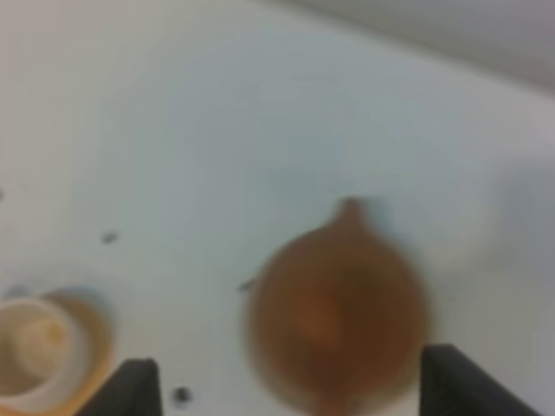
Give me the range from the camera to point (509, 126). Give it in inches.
about 14.8 inches
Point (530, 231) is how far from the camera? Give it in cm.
about 35.1 centimeters
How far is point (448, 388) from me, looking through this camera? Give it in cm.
about 10.9 centimeters
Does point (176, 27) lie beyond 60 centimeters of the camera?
nope
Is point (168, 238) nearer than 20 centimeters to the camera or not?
nope
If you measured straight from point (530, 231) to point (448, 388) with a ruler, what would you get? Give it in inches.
about 10.5 inches
